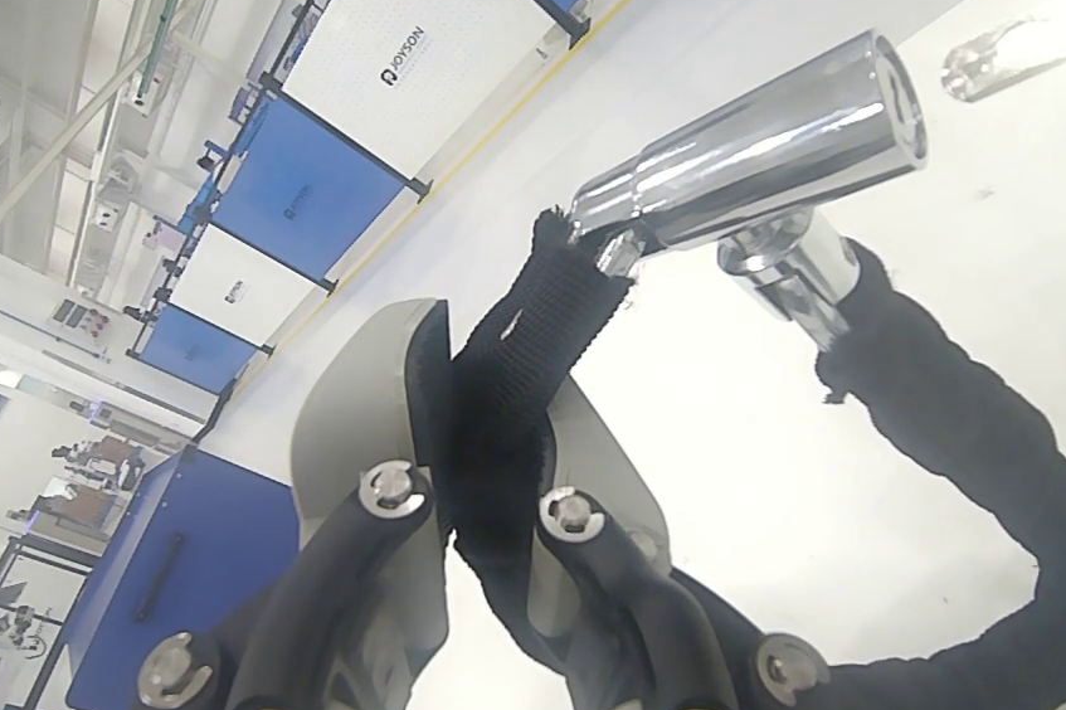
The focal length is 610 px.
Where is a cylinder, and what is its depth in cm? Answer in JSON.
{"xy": [836, 126], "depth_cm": 8.2}
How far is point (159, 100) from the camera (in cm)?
486.8
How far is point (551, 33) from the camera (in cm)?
317.6
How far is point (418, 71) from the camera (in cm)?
338.7
